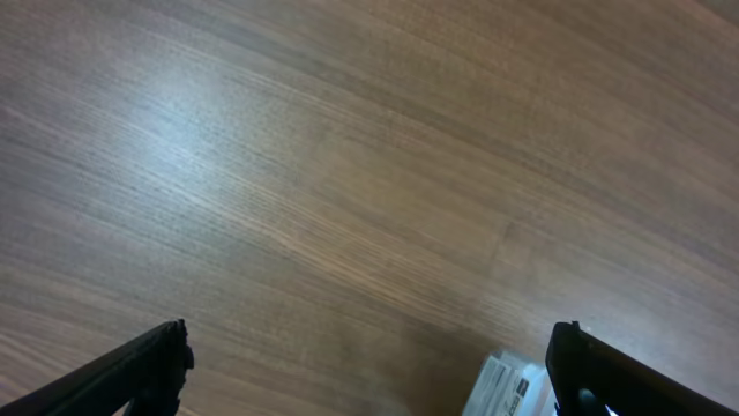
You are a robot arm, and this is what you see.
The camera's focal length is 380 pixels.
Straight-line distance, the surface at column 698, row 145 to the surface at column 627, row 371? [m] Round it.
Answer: They're about 0.40m apart.
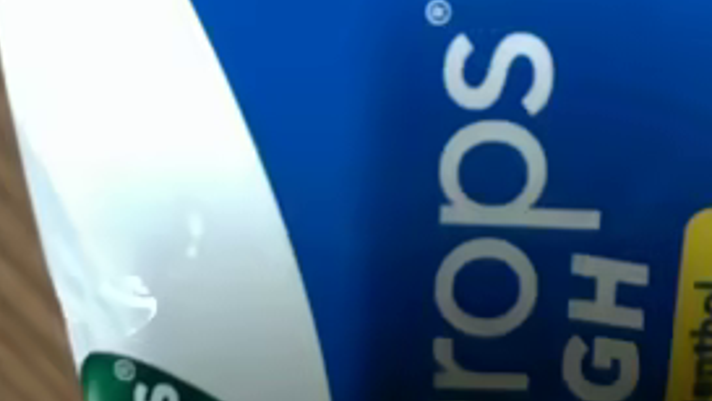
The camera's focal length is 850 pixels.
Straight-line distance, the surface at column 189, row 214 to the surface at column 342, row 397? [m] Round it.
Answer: They're about 0.02m apart.
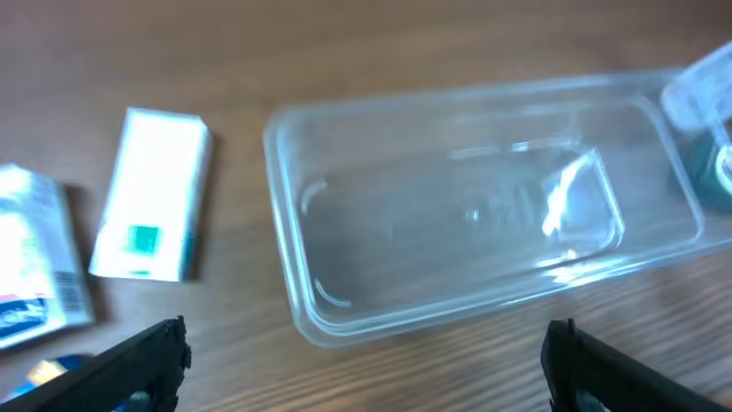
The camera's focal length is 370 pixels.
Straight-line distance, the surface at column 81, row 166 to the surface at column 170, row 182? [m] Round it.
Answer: They're about 0.08m apart.
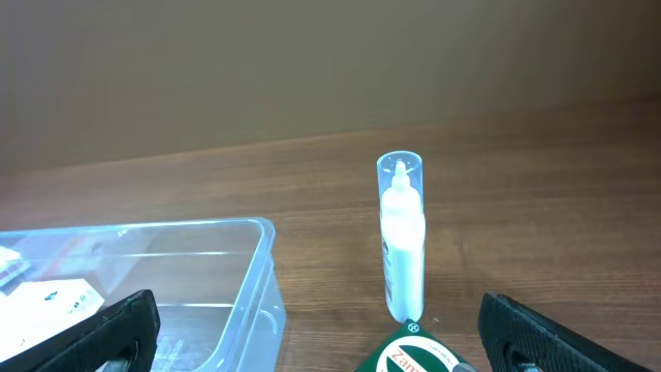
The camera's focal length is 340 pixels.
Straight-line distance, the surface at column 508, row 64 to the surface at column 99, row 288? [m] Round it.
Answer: They're about 0.62m apart.
